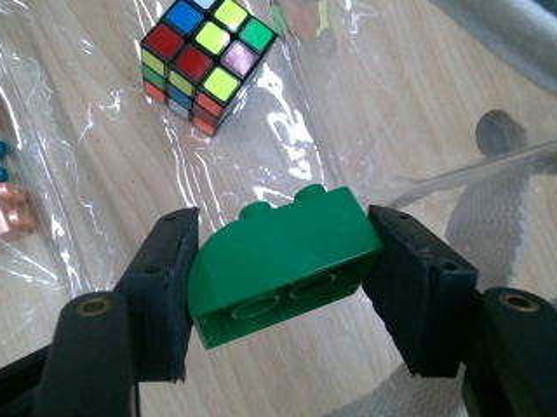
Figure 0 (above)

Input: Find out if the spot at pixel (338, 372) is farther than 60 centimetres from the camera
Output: No
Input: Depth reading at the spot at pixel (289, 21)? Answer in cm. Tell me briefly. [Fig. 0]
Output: 28.2 centimetres.
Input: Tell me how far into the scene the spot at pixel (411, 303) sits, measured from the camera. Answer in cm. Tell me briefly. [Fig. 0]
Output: Approximately 7.8 centimetres.
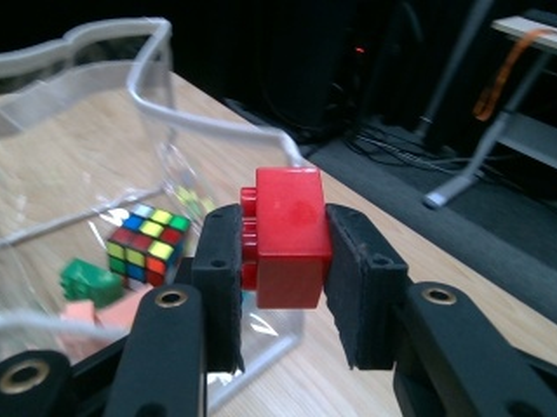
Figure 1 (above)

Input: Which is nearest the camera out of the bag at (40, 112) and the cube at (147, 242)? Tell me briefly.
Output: The bag is nearer.
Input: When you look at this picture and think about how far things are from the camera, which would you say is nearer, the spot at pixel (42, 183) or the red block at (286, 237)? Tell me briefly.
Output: The red block at (286, 237) is closer.
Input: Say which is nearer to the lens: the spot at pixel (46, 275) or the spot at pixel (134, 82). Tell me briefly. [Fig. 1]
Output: The spot at pixel (134, 82) is closest.
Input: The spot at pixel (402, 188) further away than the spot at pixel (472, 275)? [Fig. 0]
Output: Yes
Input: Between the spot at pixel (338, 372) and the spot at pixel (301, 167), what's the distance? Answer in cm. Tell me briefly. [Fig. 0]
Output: That's roughly 14.4 centimetres.
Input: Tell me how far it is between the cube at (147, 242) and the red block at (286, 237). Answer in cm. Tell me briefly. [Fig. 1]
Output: 24.4 centimetres or so.
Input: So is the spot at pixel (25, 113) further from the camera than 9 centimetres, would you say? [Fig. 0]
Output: Yes
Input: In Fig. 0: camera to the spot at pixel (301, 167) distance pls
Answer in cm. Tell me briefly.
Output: 27.1 centimetres, roughly.
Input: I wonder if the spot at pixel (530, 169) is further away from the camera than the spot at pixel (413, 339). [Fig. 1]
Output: Yes
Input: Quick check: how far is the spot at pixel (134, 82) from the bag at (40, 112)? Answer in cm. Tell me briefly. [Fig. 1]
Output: Somewhere around 9.4 centimetres.
